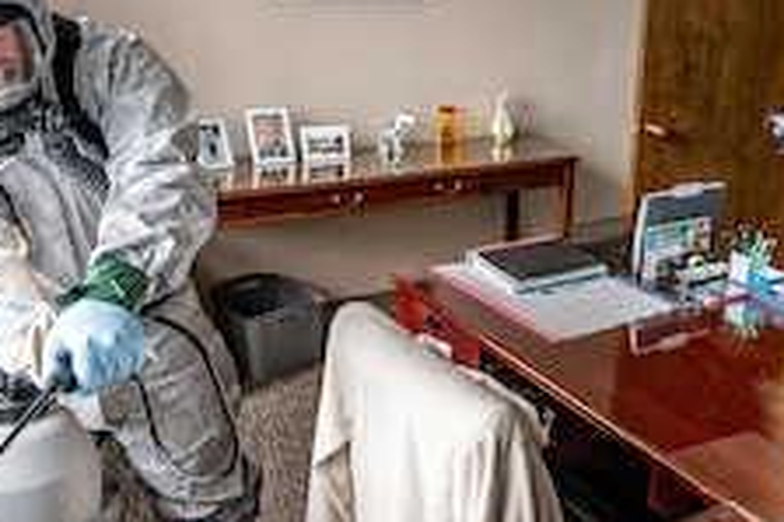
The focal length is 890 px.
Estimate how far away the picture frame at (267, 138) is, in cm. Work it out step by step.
Opposite edges: (270, 107), (270, 168)
True size: about 22.3 cm
Apparent size = 168 - 107 = 61 px
Distance from the camera = focal length * true size / apparent size = 890 * 22.3 / 61 = 325.4 cm
